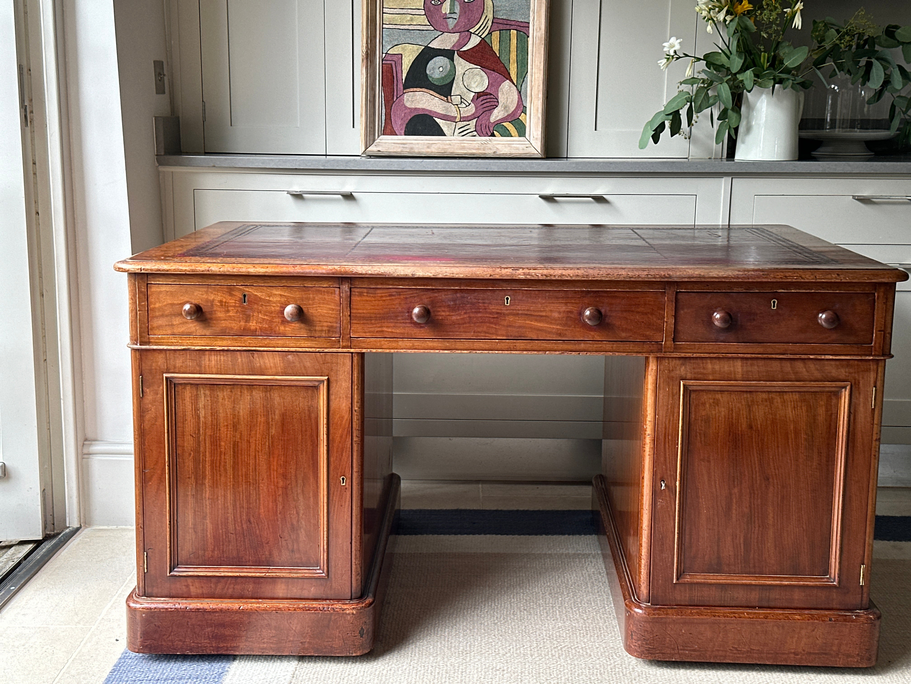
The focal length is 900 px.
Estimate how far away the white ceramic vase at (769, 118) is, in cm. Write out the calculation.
Endpoints: (777, 85), (777, 160)
True size ≈ 23.6 cm
Apparent size = 160 − 85 = 75 px
Distance from the camera = focal length × true size / apparent size = 900 × 23.6 / 75 = 283.2 cm
